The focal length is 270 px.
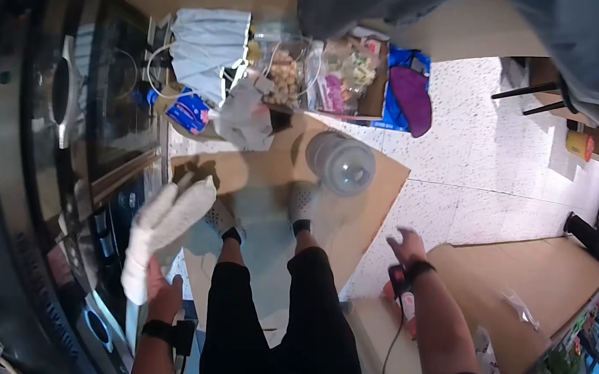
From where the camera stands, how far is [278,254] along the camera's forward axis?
1200 mm

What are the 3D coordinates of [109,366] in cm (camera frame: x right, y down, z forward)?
(-46.1, 43.8, 41.0)

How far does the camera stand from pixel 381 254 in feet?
4.273

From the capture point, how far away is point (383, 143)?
1137 millimetres

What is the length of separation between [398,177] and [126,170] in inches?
43.42

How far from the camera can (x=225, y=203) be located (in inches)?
43.49

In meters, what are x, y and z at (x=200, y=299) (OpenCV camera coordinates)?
(-0.497, 0.566, 1.183)

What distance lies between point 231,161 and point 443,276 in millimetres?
1208

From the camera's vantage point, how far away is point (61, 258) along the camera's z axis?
1.456ft

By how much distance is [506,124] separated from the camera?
3.885ft

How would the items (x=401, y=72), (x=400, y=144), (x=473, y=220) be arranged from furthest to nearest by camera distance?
1. (x=473, y=220)
2. (x=400, y=144)
3. (x=401, y=72)

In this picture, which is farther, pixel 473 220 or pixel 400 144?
pixel 473 220

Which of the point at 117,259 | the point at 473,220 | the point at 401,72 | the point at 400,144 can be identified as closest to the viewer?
the point at 117,259

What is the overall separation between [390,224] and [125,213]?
3.829ft

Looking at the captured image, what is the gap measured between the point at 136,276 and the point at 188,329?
191 mm

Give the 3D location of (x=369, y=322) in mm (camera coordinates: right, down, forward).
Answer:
(374, 696, 1217)

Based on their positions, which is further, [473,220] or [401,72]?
[473,220]

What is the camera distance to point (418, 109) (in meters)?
0.802

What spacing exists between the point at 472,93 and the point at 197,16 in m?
1.293

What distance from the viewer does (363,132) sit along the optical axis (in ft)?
3.655

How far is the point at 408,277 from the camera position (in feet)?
1.694

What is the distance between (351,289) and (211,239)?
31.05 inches
